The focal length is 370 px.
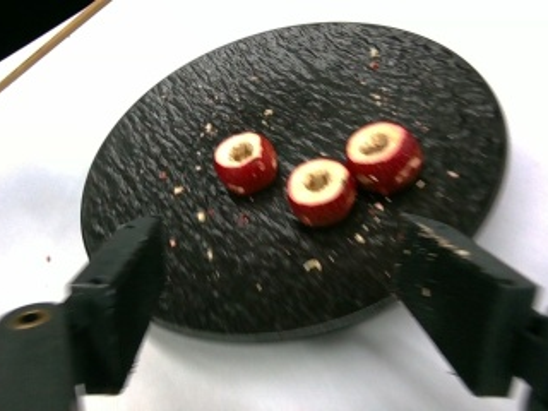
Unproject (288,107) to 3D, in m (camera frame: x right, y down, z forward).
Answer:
(0.008, -0.057, 0.218)

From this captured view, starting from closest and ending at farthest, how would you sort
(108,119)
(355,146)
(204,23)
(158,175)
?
(355,146) → (158,175) → (108,119) → (204,23)

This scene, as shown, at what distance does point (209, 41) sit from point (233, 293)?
0.25m

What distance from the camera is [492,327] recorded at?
0.228 feet

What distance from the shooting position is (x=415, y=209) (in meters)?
0.15

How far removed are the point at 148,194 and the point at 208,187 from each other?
0.112 ft

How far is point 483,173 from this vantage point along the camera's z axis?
0.488 ft

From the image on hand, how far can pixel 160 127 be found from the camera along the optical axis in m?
0.23

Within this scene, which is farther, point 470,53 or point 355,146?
point 470,53

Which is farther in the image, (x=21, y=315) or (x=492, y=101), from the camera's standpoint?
(x=492, y=101)

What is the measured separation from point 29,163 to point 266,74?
193 mm

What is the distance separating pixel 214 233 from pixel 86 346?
11.0cm

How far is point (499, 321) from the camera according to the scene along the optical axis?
0.07 m

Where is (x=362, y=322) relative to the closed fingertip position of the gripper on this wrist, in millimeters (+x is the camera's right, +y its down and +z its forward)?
(33, 39, 34)

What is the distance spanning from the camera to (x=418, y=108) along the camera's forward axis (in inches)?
7.30

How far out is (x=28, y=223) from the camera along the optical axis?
23.0cm

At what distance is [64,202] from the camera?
0.23 m

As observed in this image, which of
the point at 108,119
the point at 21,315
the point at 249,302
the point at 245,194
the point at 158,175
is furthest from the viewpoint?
the point at 108,119

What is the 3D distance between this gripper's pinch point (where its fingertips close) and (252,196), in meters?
0.07

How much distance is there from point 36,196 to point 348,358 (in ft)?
0.74

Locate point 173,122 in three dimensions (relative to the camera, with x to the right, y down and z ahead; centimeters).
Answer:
(-6.3, -5.2, 23.1)

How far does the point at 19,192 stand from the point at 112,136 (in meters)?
0.09

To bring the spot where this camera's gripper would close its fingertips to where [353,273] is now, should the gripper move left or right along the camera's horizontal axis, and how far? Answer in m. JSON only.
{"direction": "right", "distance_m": 0.029}

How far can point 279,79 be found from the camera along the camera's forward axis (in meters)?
0.23

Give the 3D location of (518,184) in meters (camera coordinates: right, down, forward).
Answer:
(0.105, -0.009, 0.168)

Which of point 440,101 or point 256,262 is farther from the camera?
point 440,101

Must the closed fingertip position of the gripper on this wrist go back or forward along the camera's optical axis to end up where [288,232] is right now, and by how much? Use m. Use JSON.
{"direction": "forward", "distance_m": 0.053}
